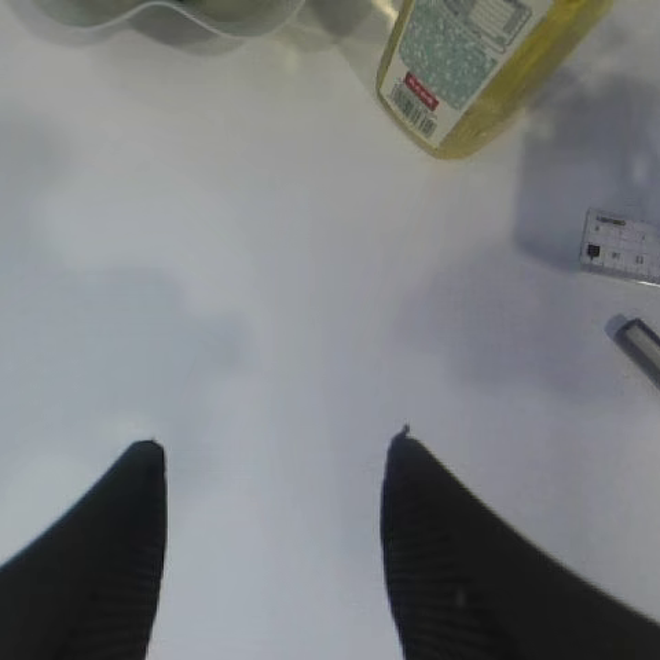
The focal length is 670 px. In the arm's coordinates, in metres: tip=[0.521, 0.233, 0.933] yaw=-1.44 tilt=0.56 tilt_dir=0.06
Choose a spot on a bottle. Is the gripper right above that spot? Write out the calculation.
Bottle: at (481, 62)
Where the gripper would land: (251, 457)
Error right in the image ≈ 0.077 m
Error up in the image ≈ 0.136 m
Image right, in the arm's axes = (cos(yaw), sin(yaw)) = (cos(-1.44), sin(-1.44)) = (0.130, -0.991)
Image up, in the arm's axes = (-sin(yaw), cos(yaw)) = (0.991, 0.130)
Move = error right × image right + error up × image up = 0.077 × (0.130, -0.991) + 0.136 × (0.991, 0.130) = (0.145, -0.059) m
New position = tip + move = (0.521, 0.233) + (0.145, -0.059) = (0.666, 0.174) m
Length of the move = √(0.145² + (-0.059)²) = 0.157 m
Lined up (within 0.02 m)? 0.157 ≥ 0.02, so no
